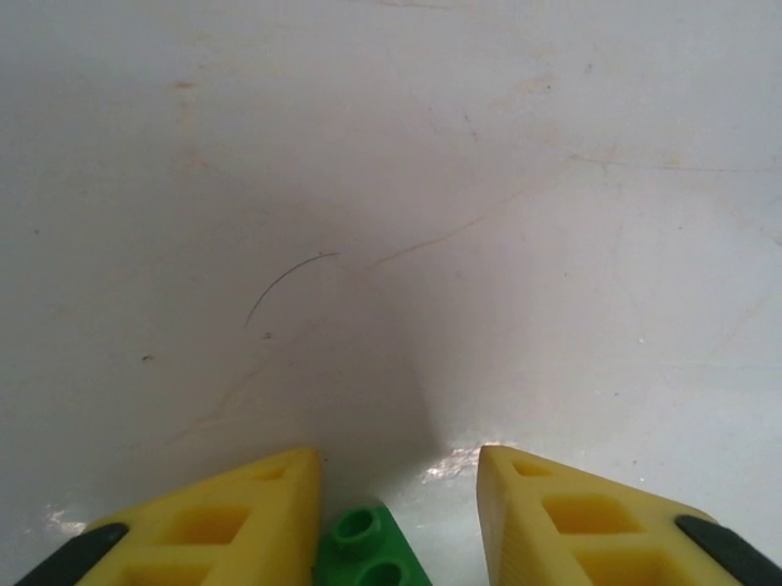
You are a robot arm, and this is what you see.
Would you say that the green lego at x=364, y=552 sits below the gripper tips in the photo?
Yes.
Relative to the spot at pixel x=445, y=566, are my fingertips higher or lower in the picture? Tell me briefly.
The fingertips are higher in the picture.
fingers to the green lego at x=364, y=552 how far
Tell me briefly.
16 mm away.
